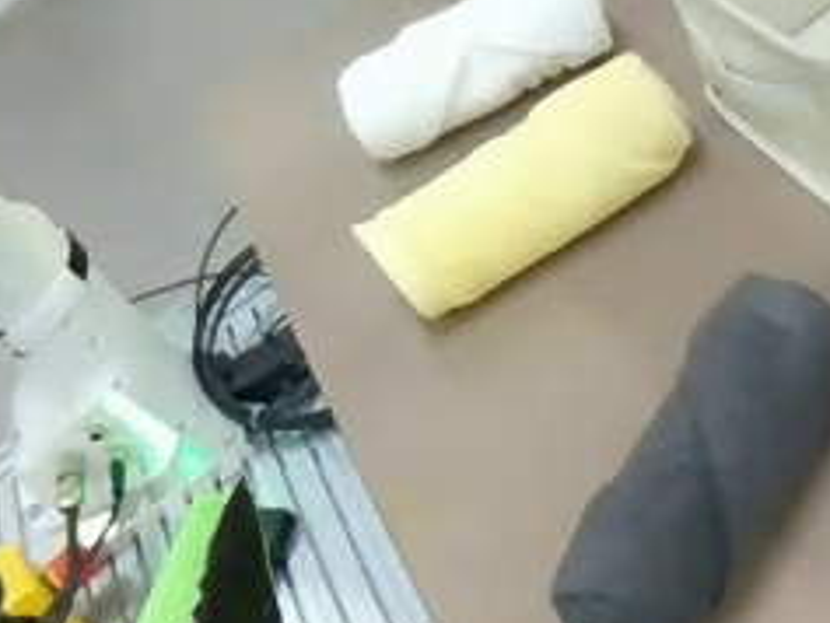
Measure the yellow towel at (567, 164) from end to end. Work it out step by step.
Physical span ≈ 20.9 cm
Endpoints: (396, 282), (671, 94)
Span in pixels = √((671 - 396)² + (282 - 94)²) = 333 px
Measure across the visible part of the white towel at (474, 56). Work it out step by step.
Physical span ≈ 8.2 cm
Endpoints: (451, 9), (500, 106)
Span in pixels = √((500 - 451)² + (106 - 9)²) = 109 px
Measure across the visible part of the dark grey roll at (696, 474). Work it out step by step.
Physical span ≈ 7.5 cm
Endpoints: (641, 440), (775, 523)
Span in pixels = √((775 - 641)² + (523 - 440)²) = 158 px
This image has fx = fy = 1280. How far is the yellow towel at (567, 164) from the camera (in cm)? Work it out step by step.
Depth = focal length · physical span / span in pixels = 1280 · 20.9 / 333 = 80.3 cm
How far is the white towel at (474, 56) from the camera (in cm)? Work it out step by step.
Depth = focal length · physical span / span in pixels = 1280 · 8.2 / 109 = 96.3 cm
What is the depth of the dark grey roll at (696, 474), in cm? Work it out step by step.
Depth = focal length · physical span / span in pixels = 1280 · 7.5 / 158 = 60.8 cm
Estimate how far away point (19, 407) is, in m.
1.007
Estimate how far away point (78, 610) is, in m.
0.956
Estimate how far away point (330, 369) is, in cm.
84.5
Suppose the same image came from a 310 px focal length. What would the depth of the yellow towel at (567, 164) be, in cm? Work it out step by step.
Depth = focal length · physical span / span in pixels = 310 · 20.9 / 333 = 19.5 cm
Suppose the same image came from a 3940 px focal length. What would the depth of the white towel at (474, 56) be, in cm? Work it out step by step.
Depth = focal length · physical span / span in pixels = 3940 · 8.2 / 109 = 296.4 cm
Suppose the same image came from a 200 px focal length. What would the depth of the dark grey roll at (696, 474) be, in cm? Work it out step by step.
Depth = focal length · physical span / span in pixels = 200 · 7.5 / 158 = 9.5 cm
